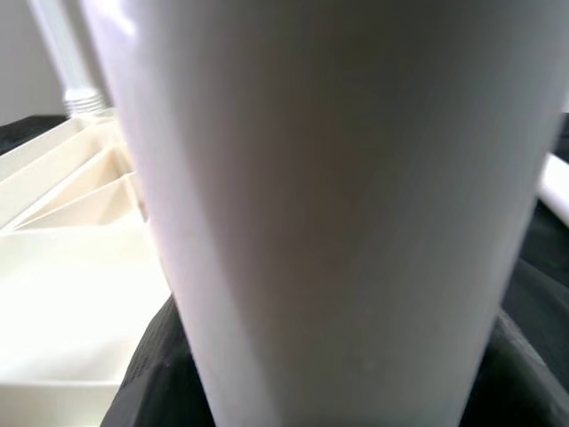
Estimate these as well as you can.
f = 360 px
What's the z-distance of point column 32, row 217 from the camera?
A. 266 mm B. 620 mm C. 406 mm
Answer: A
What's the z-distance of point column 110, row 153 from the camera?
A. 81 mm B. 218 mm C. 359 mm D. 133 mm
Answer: C
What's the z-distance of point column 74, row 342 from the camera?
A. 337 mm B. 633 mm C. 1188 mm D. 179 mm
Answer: D
